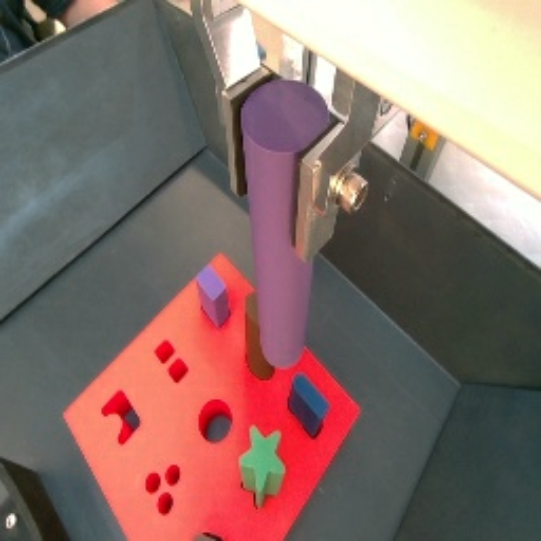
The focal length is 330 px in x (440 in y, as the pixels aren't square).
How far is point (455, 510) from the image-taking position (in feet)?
1.090

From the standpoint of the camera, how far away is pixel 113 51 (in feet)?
1.676

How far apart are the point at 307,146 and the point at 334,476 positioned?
0.344 m

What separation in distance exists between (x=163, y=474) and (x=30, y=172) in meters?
0.369

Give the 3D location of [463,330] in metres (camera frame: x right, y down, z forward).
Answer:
(0.239, 0.054, 0.392)

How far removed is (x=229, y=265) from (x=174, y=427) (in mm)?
166

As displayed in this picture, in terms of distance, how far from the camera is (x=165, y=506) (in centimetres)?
33.6

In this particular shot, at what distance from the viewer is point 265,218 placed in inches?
5.47

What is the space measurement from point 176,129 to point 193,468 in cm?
41.6

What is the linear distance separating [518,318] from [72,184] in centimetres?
58.6

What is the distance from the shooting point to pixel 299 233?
0.130 metres

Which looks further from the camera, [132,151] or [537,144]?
[132,151]

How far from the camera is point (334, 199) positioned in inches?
4.55

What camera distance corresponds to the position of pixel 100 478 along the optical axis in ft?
1.071

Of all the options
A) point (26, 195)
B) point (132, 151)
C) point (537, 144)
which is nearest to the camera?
point (537, 144)

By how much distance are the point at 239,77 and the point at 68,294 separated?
0.443 m

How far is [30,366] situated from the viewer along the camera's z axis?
42.4cm

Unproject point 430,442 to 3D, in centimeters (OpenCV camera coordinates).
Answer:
(20.0, 15.7, 39.6)

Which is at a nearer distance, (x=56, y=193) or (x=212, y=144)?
(x=56, y=193)

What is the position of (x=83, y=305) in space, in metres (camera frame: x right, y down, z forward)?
(-0.256, 0.037, 0.463)

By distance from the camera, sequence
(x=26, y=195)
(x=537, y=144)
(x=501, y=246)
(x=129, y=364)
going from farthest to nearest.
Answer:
(x=26, y=195), (x=129, y=364), (x=501, y=246), (x=537, y=144)

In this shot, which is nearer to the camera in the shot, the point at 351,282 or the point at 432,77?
the point at 432,77

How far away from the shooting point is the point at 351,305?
0.473 meters
